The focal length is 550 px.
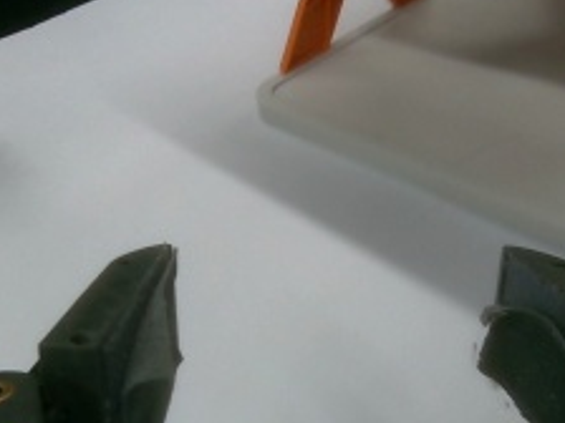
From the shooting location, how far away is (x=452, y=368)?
0.601ft

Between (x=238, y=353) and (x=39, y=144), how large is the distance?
0.737 ft

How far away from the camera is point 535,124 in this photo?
263 mm

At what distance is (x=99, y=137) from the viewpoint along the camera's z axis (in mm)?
346

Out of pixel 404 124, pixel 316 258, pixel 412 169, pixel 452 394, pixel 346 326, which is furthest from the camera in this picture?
pixel 404 124

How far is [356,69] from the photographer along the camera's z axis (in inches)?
13.24

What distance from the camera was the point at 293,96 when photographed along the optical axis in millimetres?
324

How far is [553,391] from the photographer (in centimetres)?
8.2

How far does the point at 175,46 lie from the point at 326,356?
31.4 centimetres

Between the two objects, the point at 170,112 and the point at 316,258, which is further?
the point at 170,112

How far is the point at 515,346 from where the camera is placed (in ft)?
0.31

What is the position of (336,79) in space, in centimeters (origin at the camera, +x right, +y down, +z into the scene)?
(3.2, -7.8, 33.0)

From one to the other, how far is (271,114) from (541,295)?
0.25 metres

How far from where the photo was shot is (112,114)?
36.6 centimetres

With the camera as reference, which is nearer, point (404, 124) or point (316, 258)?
point (316, 258)

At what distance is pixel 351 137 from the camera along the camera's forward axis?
0.922 feet

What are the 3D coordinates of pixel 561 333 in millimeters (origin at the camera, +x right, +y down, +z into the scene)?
(42, 19, 82)

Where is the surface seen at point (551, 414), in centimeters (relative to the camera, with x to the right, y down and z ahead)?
(4.2, 3.2, 8.3)

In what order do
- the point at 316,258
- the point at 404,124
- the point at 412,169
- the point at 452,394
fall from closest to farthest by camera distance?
the point at 452,394
the point at 316,258
the point at 412,169
the point at 404,124

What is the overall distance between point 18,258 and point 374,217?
174 mm

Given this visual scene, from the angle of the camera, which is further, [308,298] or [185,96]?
[185,96]

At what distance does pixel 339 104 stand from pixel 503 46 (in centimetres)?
10.6

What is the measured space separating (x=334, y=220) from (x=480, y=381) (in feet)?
0.32
